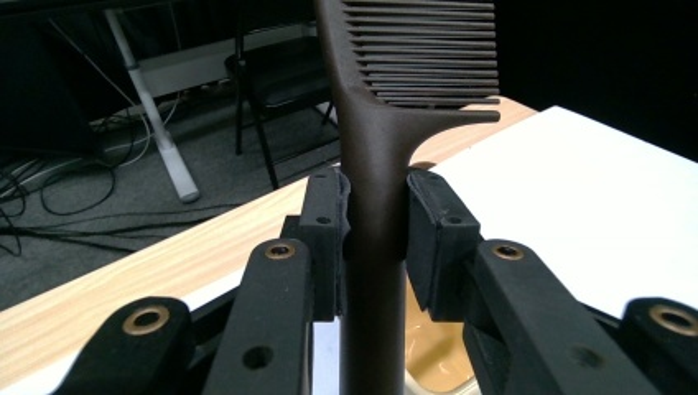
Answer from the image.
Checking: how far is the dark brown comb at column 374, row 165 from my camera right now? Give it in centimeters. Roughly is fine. 10 cm
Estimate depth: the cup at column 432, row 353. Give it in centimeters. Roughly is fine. 26 cm
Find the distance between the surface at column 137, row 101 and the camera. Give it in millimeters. 1689 mm
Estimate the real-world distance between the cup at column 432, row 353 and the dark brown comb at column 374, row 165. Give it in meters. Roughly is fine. 0.20 m
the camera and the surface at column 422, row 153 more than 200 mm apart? yes
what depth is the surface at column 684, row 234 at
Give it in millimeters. 350 mm
